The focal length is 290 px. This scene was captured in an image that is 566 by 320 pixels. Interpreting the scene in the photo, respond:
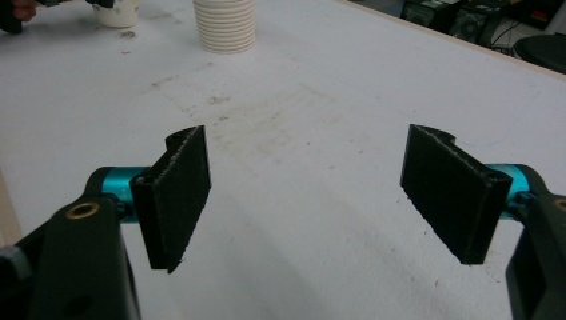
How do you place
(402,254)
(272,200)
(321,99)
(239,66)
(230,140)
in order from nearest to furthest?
1. (402,254)
2. (272,200)
3. (230,140)
4. (321,99)
5. (239,66)

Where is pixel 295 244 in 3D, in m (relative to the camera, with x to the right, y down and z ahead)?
(0.008, 0.054, 0.182)

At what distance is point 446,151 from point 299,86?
23.8cm

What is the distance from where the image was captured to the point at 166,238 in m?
0.077

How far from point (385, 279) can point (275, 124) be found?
0.155 meters

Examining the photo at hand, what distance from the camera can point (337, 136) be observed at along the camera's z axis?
0.835 feet

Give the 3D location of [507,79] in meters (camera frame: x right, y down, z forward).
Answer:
(0.260, -0.093, 0.332)

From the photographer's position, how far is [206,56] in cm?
35.2

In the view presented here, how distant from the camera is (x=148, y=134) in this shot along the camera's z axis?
0.825ft

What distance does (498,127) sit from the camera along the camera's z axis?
0.888 ft

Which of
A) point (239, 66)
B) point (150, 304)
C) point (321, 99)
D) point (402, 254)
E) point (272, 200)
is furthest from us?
point (239, 66)

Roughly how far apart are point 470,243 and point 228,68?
1.005 ft

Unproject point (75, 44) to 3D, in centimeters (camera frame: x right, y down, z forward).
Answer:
(-26.5, -14.7, 36.7)

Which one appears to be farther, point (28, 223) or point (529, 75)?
point (529, 75)

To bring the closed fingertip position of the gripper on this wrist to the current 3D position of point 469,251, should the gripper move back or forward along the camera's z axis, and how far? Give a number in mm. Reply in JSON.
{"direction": "back", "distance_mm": 33}

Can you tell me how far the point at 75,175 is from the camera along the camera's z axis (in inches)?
8.55

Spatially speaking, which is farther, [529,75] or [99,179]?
[529,75]

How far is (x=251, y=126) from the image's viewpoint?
0.262 meters

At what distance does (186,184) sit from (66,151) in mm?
206

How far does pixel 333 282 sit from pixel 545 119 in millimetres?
276

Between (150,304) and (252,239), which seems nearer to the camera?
(150,304)

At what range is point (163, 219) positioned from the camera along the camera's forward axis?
0.076 metres

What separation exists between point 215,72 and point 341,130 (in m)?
0.160

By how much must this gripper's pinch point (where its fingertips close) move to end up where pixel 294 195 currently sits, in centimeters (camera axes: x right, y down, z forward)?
(0.0, 1.9, 9.6)

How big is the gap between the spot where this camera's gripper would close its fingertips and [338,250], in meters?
0.088

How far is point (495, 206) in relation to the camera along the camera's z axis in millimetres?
74

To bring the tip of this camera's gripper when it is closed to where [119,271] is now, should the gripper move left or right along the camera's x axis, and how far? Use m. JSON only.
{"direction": "left", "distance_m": 0.038}
